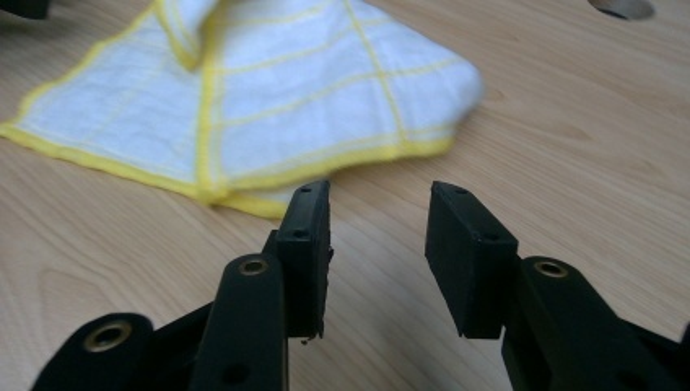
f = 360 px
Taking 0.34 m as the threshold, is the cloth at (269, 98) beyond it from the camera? no
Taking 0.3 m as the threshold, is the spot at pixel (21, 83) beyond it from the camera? no
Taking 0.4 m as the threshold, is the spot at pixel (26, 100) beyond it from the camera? no
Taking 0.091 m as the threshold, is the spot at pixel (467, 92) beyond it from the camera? yes
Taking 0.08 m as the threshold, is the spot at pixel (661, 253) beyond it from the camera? yes
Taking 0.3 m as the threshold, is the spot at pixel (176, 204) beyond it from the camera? no
